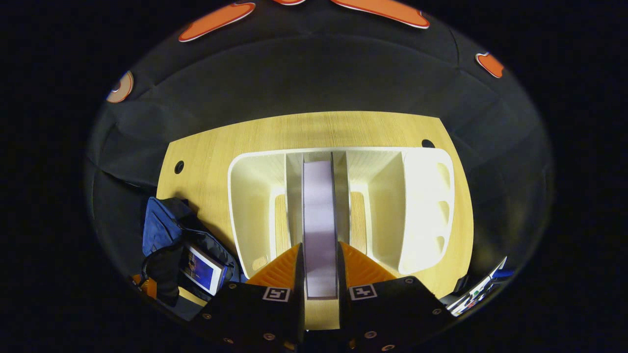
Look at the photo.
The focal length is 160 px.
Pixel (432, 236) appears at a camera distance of 19.2 centimetres.
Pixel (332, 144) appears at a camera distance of 40.8 centimetres.
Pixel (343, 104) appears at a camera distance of 38.9 centimetres.
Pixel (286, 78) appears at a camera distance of 25.7 centimetres.
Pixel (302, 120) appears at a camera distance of 42.9 centimetres.
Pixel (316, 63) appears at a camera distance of 21.7 centimetres.
